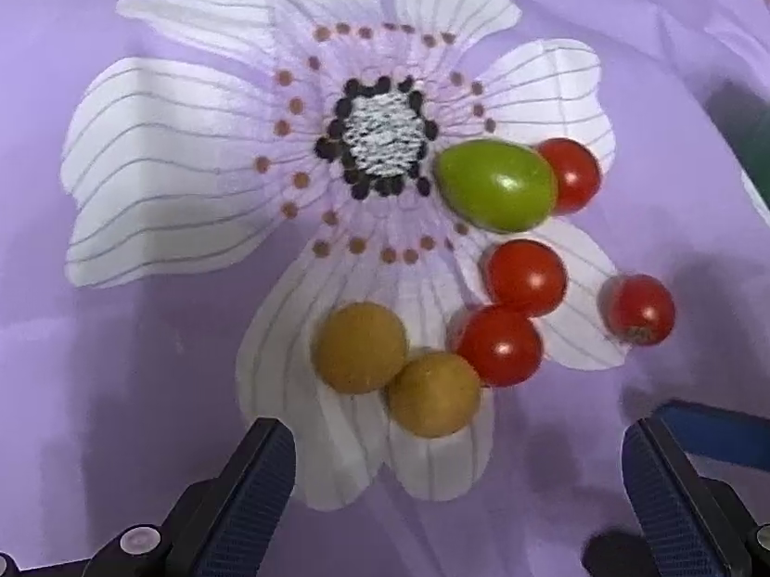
<question>Please tell me the depth of the purple flowered cloth as seen from the camera.</question>
<answer>143 mm</answer>
<question>Can the hand, opened 59 mm, get around the green fruit at column 501, row 185? Yes or no?</question>
<answer>yes</answer>
